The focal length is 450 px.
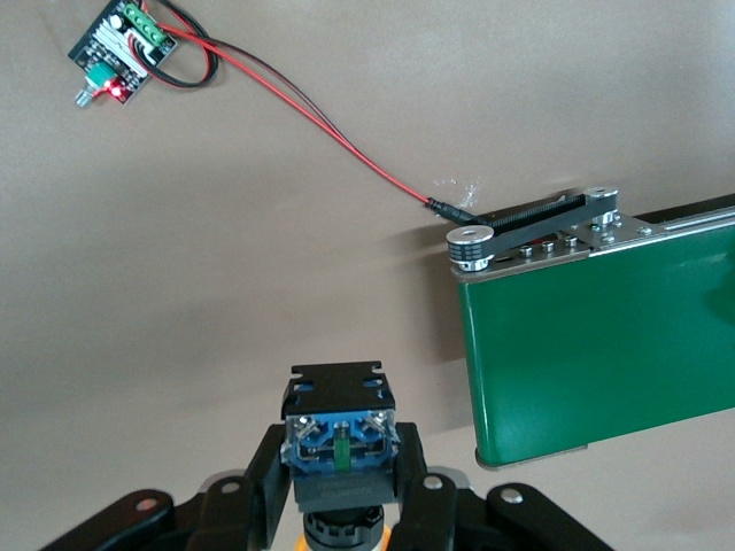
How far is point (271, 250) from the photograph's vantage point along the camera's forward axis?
31.2cm

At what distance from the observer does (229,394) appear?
13.83 inches

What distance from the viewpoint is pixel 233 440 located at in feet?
1.209

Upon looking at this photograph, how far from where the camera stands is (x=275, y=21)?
259 mm

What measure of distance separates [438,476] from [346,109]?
233 millimetres

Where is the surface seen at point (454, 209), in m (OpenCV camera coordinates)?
(0.058, -0.050, 0.310)

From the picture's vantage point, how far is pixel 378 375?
0.155m

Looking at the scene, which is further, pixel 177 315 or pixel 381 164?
pixel 177 315

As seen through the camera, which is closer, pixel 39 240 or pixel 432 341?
pixel 39 240

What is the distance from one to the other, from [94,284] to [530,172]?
1.028 feet

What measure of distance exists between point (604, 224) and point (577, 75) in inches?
3.97

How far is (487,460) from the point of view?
0.322 meters

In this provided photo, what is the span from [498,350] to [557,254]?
71mm

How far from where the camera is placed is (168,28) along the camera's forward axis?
25.0 centimetres

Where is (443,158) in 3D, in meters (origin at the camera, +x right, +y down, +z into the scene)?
(0.049, -0.083, 0.303)

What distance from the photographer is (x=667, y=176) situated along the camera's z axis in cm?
32.9

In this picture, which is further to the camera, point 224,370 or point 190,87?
point 224,370
